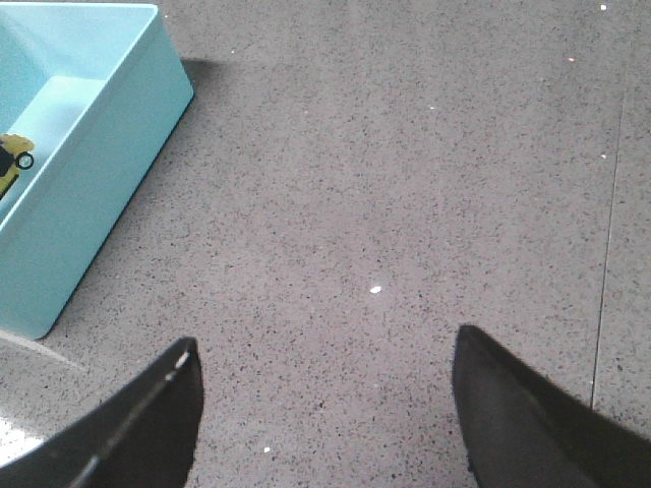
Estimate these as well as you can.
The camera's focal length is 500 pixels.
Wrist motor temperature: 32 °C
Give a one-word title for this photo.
Workspace
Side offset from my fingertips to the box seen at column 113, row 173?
Left 19.8 cm.
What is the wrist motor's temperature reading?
The wrist motor temperature reads 32 °C.
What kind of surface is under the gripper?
It is a grey surface with fine dark and light speckles.
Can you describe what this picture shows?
A light blue open box with a yellow and black object inside sits at the upper left of a speckled grey surface, with two dark gripper fingers at the bottom of the view.
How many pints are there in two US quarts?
There are four US pints in two US quarts.
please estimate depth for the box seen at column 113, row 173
46.3 cm.
